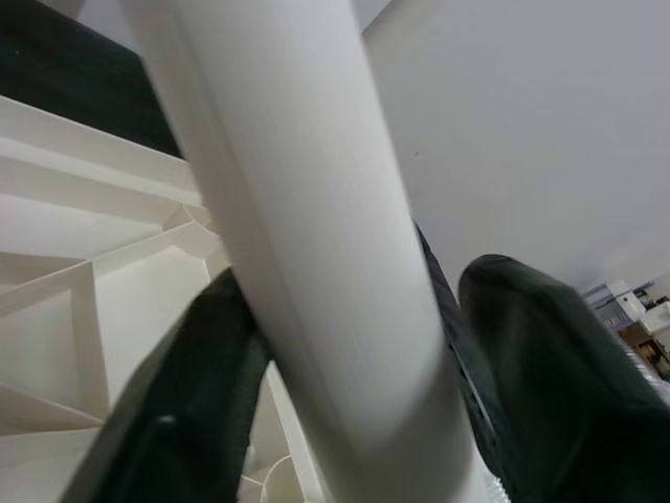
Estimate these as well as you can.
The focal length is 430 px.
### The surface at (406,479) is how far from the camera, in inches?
Estimated at 3.0 inches.

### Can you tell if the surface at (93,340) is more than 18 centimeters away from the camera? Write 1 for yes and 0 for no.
1

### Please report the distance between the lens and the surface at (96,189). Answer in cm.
Looks like 28.7 centimeters.

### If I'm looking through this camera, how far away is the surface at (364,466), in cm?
About 7.5 centimeters from the camera.

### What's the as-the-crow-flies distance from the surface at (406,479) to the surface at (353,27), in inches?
Somewhere around 2.9 inches.

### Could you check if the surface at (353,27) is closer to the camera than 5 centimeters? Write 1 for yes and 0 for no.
0

